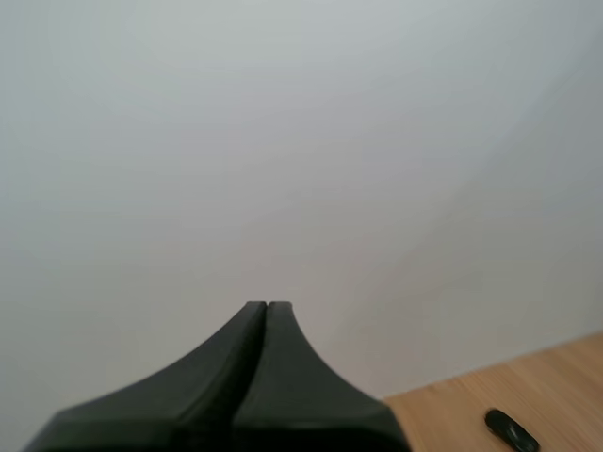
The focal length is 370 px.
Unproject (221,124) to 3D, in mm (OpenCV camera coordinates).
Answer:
(-101, -117, 426)

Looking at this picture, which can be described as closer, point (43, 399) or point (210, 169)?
point (210, 169)

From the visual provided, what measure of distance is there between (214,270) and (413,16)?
39.6 cm

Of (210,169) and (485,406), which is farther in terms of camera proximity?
(485,406)

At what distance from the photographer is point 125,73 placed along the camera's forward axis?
1.289ft

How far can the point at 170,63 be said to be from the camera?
0.396 metres

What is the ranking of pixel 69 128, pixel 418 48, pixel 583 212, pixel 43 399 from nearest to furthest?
1. pixel 69 128
2. pixel 418 48
3. pixel 43 399
4. pixel 583 212

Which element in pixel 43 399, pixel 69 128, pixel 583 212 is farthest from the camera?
pixel 583 212

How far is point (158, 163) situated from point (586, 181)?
589 mm

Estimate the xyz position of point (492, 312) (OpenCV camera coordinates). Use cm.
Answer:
(28.5, 13.5, 56.4)

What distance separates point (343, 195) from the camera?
1.564 ft

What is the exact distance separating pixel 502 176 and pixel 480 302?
19.3cm

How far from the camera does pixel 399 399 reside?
568 mm

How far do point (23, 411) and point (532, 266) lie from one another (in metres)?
0.760

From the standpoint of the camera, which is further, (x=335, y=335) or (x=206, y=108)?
(x=335, y=335)

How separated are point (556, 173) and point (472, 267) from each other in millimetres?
178

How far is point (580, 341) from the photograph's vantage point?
59.5 centimetres

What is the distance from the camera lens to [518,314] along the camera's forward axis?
572 mm

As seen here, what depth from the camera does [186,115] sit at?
0.416 meters

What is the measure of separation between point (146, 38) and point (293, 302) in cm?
36.5

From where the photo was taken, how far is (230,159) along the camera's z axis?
17.31 inches

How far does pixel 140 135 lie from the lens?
16.32 inches

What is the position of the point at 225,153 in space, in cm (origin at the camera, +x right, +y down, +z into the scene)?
(-9.8, -8.6, 43.6)
